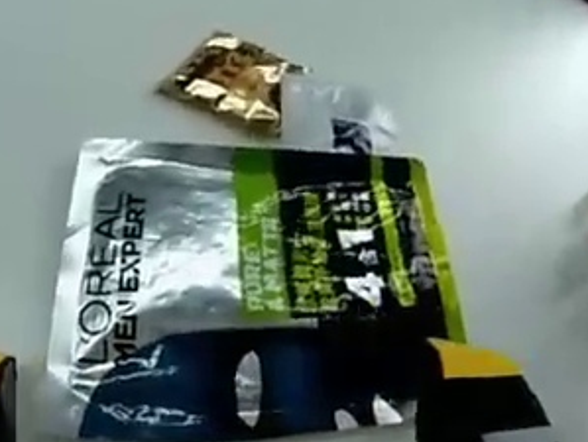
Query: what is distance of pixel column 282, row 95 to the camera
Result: 8.1 inches
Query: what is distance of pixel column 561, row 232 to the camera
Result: 8.5 inches
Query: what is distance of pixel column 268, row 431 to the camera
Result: 5.0 inches
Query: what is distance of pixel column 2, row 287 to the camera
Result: 4.8 inches
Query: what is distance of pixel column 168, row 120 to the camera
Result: 7.1 inches
